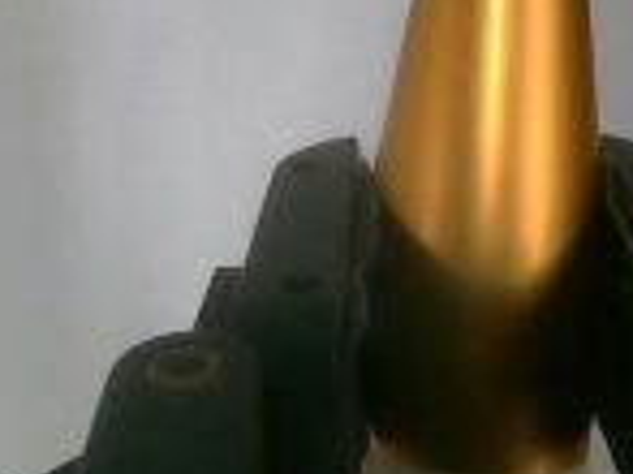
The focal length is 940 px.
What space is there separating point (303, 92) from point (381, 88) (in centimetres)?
1.7

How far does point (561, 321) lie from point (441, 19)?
0.027 metres

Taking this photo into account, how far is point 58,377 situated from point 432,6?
13.5 centimetres

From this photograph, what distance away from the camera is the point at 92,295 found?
0.190m

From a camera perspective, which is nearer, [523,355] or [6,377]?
[523,355]

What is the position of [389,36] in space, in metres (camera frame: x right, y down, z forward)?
(0.016, -0.043, 0.199)

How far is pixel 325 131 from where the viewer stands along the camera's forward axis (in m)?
0.197

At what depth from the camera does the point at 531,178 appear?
7.5 cm

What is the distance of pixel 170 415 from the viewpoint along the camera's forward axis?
64 millimetres

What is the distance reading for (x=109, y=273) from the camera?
0.626ft

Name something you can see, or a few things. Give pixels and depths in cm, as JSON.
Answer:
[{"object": "held brush", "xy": [493, 174], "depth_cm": 7.5}]

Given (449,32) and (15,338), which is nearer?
(449,32)

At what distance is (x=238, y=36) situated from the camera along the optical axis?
19.6 centimetres

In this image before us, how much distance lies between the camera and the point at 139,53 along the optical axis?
19.4cm

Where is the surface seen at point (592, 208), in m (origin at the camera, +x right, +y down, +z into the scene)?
(0.024, -0.002, 0.079)

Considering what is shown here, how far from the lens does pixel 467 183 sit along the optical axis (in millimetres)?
76
